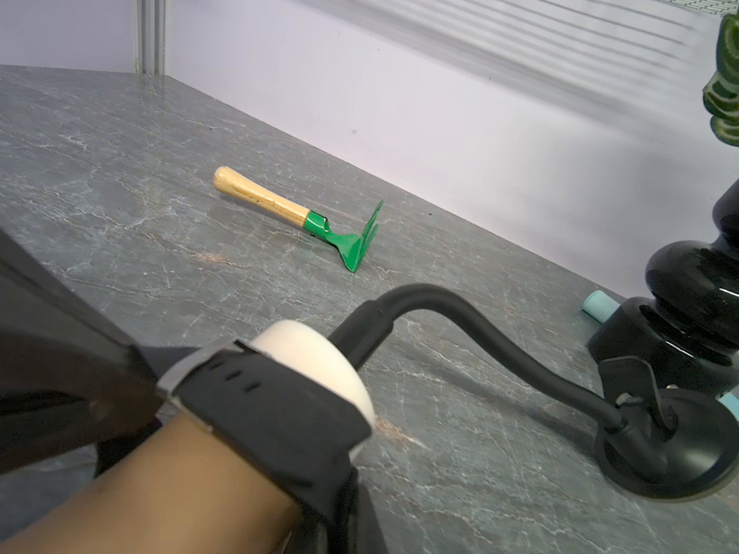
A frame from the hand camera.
Query: fingertips to the black vase located at (728,289), forward component along the gripper's axis only? (Unit: mm) Roughly is fine. Just the number.
Result: 170
Query: Is the black vase located at (728,289) on the left or right of the gripper as seen in the photo?
Result: right
